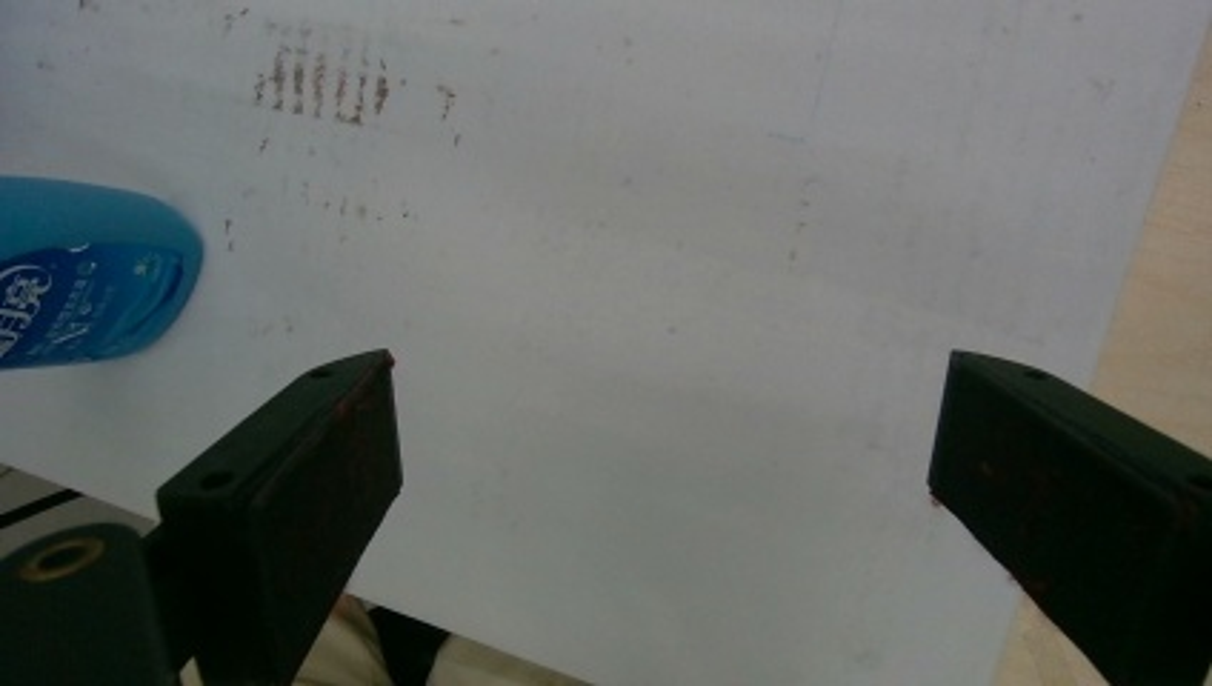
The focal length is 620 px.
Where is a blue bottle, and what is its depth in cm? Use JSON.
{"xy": [98, 247], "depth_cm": 27.4}
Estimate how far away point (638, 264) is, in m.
0.27
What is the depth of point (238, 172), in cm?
31.7
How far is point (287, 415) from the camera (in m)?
0.08
